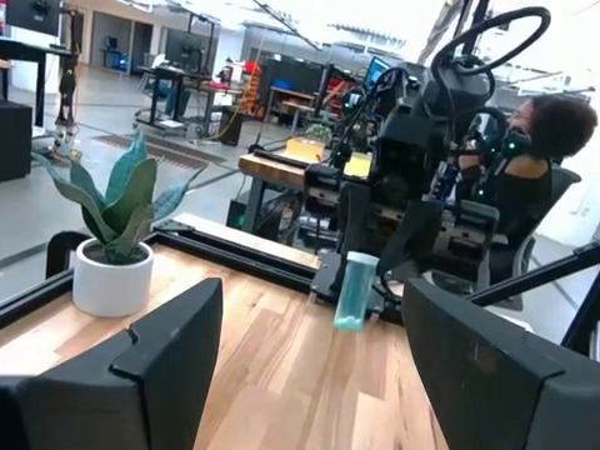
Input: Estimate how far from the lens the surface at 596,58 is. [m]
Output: about 4.247 m
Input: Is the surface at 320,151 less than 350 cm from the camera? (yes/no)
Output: yes
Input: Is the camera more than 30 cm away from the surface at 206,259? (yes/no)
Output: yes
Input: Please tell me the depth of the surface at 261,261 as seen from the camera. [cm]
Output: about 77.3 cm
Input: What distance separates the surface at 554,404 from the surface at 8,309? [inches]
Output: about 22.4 in
